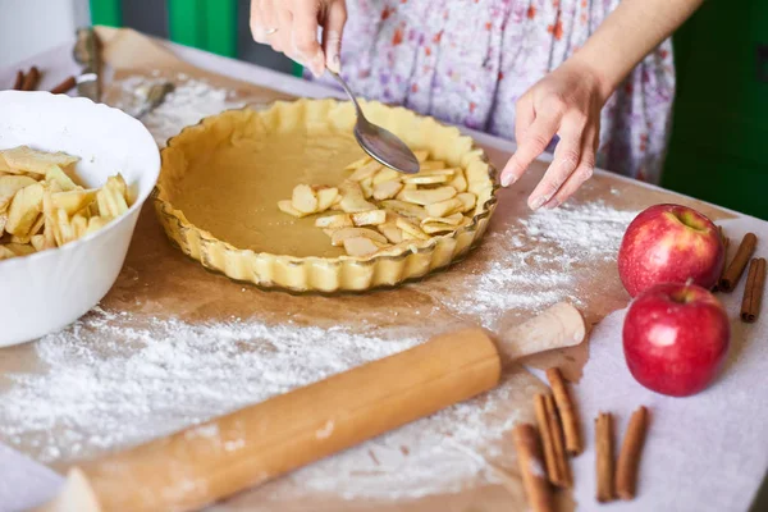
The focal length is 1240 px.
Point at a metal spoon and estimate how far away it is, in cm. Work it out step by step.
Position in the image: (380, 140)
Endpoints: (329, 71), (410, 173)
Apparent size = sqrt((410 - 329)^2 + (173 - 71)^2) = 130 px
Real size: about 11.1 cm
Distance = focal length * real size / apparent size = 1240 * 11.1 / 130 = 105.9 cm
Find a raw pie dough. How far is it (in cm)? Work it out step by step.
Position in the image: (311, 182)
Endpoints: (158, 190), (493, 205)
Apparent size = sqrt((493 - 158)^2 + (205 - 190)^2) = 335 px
Real size: about 27.3 cm
Distance = focal length * real size / apparent size = 1240 * 27.3 / 335 = 101.1 cm
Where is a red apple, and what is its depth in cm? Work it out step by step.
Position in the image: (676, 338)
Endpoints: (667, 393), (685, 284)
Apparent size = sqrt((685 - 667)^2 + (393 - 284)^2) = 110 px
Real size: about 7.3 cm
Distance = focal length * real size / apparent size = 1240 * 7.3 / 110 = 82.3 cm
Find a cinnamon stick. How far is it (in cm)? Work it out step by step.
Position in the image: (558, 444)
Endpoints: (548, 394), (567, 488)
Apparent size = sqrt((567 - 548)^2 + (488 - 394)^2) = 96 px
Real size: about 6.1 cm
Distance = focal length * real size / apparent size = 1240 * 6.1 / 96 = 78.8 cm
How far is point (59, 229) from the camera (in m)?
0.85
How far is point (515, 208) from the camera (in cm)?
105.3
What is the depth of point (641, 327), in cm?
83.3
